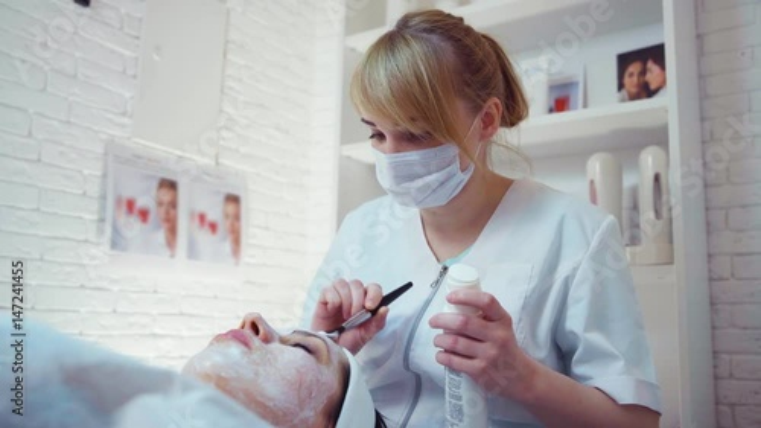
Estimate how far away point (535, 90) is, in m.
1.886
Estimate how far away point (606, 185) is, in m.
1.630
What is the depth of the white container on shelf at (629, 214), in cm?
168.1
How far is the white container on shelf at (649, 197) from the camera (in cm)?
155.9
